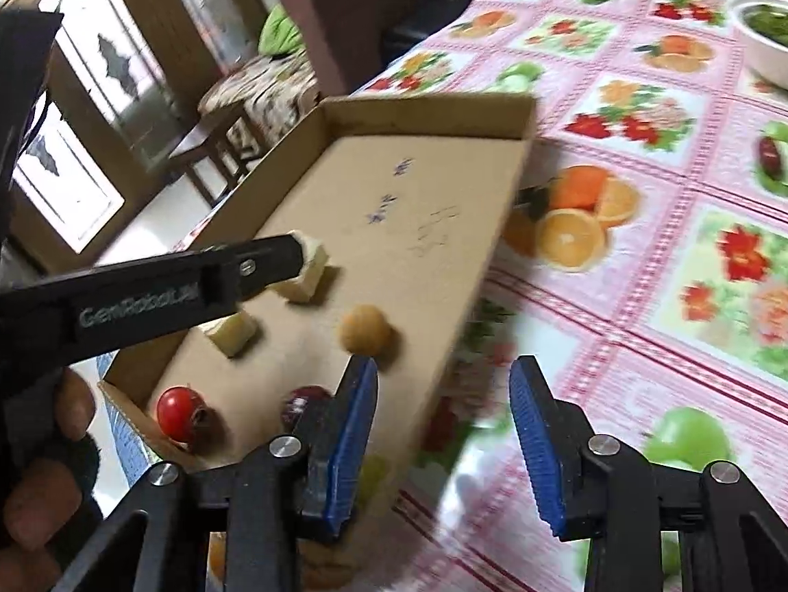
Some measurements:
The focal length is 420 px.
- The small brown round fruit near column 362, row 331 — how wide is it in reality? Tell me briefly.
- Looks like 1.0 inches.
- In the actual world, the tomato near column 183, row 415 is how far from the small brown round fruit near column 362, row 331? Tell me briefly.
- Best guess: 4.4 inches.
